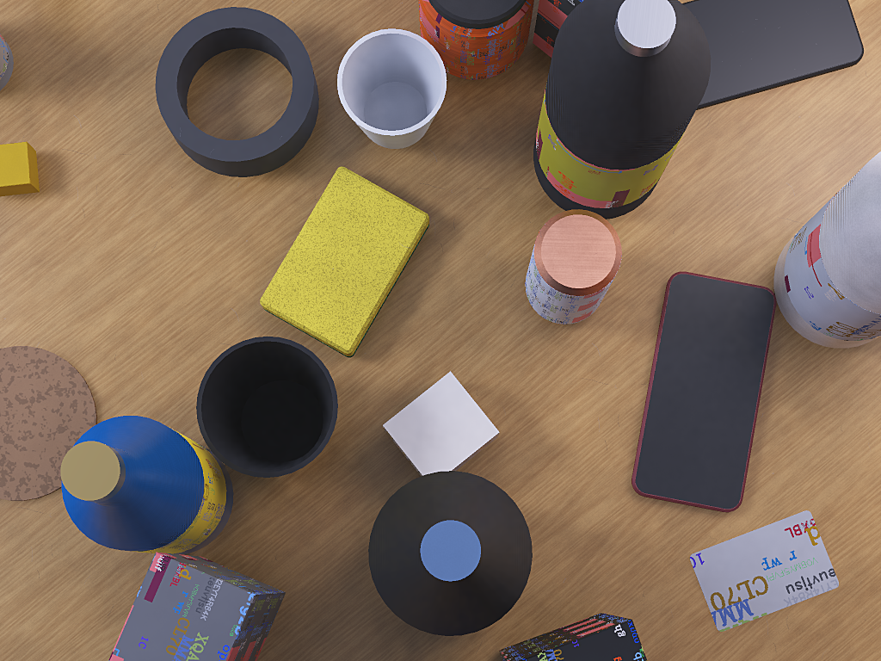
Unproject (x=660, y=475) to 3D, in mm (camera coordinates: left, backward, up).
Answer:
(-145, -1232, -95)

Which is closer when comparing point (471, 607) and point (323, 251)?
point (471, 607)

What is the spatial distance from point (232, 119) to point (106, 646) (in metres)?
0.362

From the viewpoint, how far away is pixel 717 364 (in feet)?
4.073

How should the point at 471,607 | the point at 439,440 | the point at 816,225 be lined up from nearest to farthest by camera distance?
the point at 471,607, the point at 816,225, the point at 439,440

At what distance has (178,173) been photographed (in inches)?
49.93

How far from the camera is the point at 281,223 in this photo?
1.264 meters

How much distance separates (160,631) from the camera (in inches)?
40.72

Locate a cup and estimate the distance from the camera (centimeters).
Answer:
[267,406], 124.3 centimeters

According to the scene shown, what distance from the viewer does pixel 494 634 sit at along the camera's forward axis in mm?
1227

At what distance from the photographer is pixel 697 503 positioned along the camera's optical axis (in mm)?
1229

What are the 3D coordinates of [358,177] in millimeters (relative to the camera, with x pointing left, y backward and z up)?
(54, -1241, 101)

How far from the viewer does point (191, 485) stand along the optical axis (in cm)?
105.0

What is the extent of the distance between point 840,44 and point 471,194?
0.887ft

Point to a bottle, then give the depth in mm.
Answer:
[145, 488], 1008 mm

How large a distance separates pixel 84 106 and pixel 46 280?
12.2cm

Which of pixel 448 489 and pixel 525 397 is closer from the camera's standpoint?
pixel 448 489

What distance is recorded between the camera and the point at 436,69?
1203 mm

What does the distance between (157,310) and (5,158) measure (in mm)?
141
